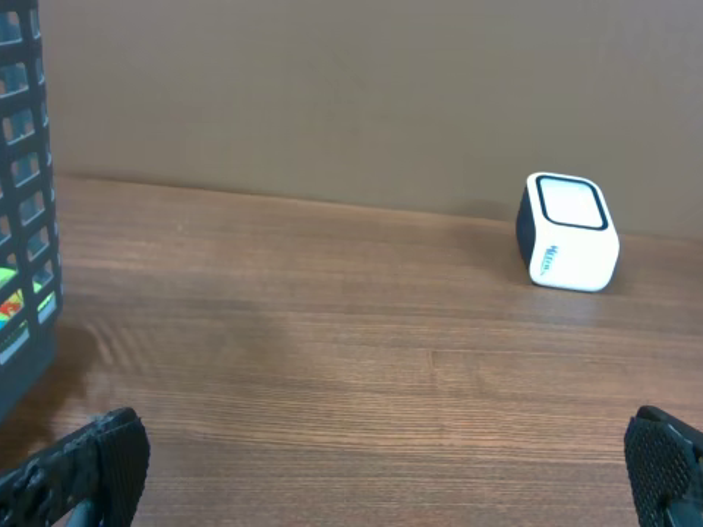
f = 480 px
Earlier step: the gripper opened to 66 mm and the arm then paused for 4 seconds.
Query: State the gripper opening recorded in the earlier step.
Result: 66 mm
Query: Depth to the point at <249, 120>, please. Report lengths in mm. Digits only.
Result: 582
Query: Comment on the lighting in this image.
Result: The lighting is soft and fairly even, with only faint, blurred shadows on the wooden surface.
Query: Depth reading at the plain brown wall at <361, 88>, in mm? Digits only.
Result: 555
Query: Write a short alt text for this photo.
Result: Two dark gripper fingers reach over a brown wooden surface with a small white and dark device near the wall and a dark lattice-sided basket at the left.
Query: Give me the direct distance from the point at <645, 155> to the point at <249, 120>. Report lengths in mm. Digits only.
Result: 499
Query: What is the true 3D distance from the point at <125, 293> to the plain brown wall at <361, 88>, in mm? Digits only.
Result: 335
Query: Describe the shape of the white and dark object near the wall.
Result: It is a roughly cube-shaped block with rounded corners and edges.
